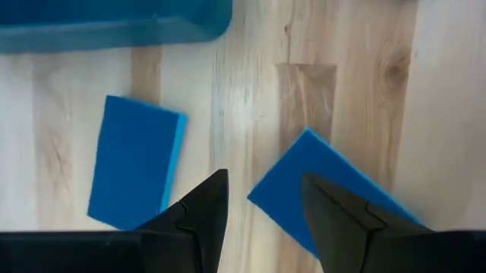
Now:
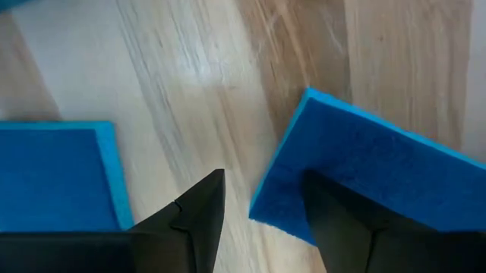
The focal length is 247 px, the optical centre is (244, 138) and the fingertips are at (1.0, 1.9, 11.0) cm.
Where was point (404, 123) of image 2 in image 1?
[358, 166]
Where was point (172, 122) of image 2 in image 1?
[221, 128]
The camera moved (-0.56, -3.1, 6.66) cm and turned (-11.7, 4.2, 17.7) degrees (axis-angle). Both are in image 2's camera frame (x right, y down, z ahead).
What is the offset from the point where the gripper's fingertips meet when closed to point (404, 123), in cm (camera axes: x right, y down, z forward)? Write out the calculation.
Match in image 1: (358, 166)
Lens distortion: small
With the camera's turn undone = (358, 166) rotated by (11.7, -4.2, -17.7) degrees = (333, 83)
Parallax in x = 333 - 404 = -71 px
Pixels from centre = 333 - 244 = 89 px
Depth = (focal length · move right - pixels from centre · move ahead) / parallax = (247 · (-0.56) - 89 · 6.66) / (-71) = (-138.32 - 592.74) / (-71) = -731.06 / (-71) = 10.3 cm
Right of the camera = (x - centre x) · depth / focal length = (404 - 244) · 10.3 / 247 = 6.7 cm
Down from the camera = (y - centre y) · depth / focal length = (123 - 138) · 10.3 / 247 = -0.6 cm
Offset = (right, down, depth) - fingertips = (6.7, -0.6, 10.3) - (1.0, 1.9, 11.0) = (5.7, -2.5, -0.7) cm
Would the fingertips close on that exact spot? no
